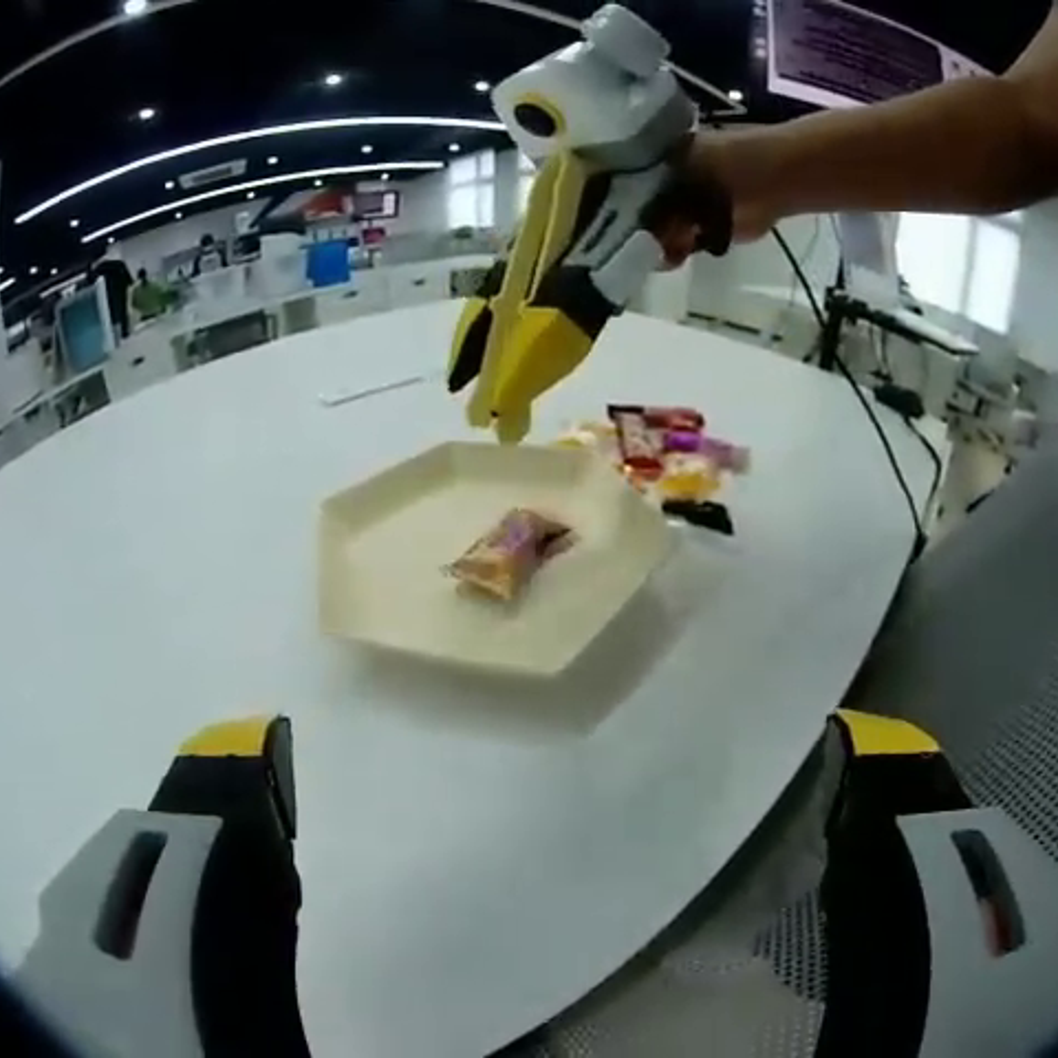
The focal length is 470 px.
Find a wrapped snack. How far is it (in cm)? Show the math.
Location: (510, 549)
Endpoints: (490, 531), (532, 576)
Span in pixels = sqrt((532 - 490)^2 + (576 - 531)^2) = 62 px
Real span ≈ 3.6 cm
Depth = focal length * real span / span in pixels = 470 * 3.6 / 62 = 27.3 cm
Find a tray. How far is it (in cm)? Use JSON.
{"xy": [391, 600], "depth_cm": 25.3}
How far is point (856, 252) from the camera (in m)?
0.67
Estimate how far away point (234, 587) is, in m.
0.26
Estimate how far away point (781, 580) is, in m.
0.28
